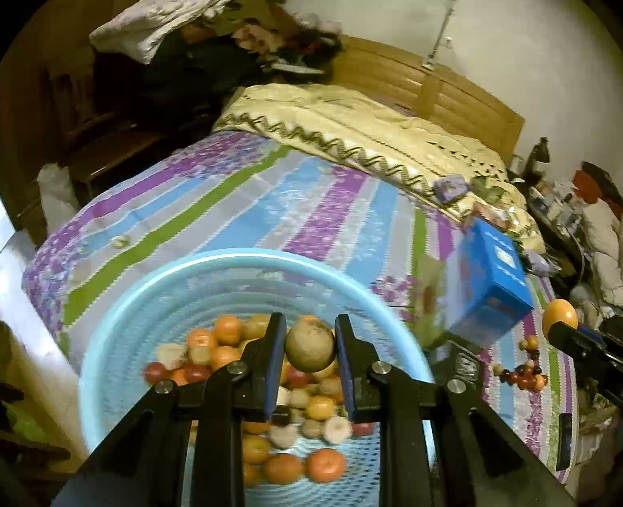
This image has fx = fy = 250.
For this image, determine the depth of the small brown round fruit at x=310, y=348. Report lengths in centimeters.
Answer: Approx. 10.4 centimeters
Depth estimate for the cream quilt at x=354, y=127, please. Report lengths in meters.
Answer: Approx. 0.883 meters
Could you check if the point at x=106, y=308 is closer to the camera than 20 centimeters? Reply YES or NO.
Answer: NO
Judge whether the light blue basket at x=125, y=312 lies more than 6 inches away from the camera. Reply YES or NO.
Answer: YES
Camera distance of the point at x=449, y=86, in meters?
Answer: Approx. 1.191 meters
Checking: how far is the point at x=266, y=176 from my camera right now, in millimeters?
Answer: Approx. 600 millimeters
